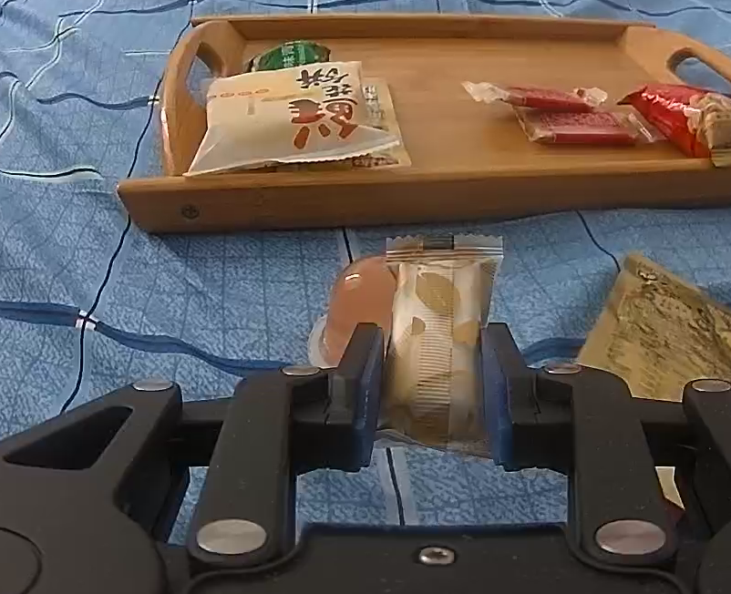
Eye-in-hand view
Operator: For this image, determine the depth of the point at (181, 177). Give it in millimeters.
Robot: The point at (181, 177) sits about 288 mm away.
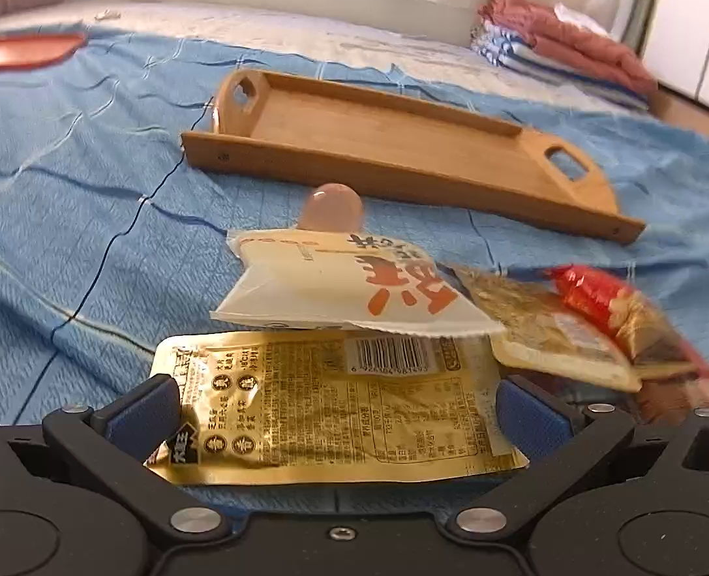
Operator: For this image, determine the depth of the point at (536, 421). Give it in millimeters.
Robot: The point at (536, 421) sits about 111 mm away.
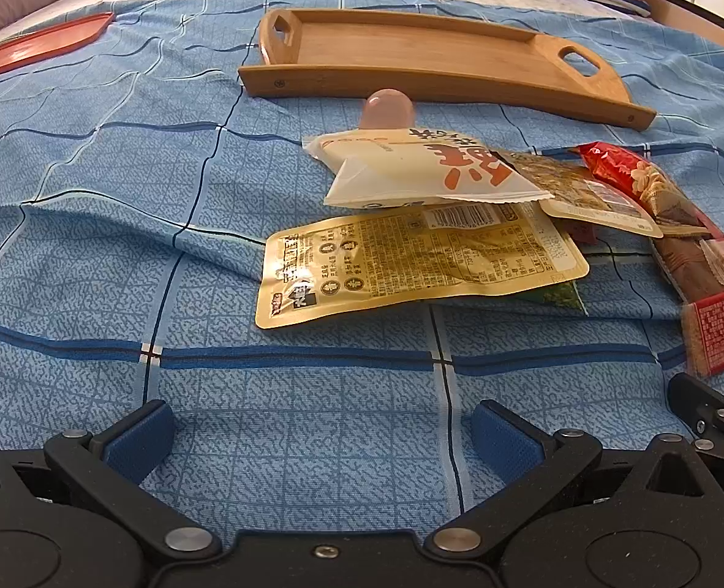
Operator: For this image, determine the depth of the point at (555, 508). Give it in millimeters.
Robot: The point at (555, 508) sits about 70 mm away.
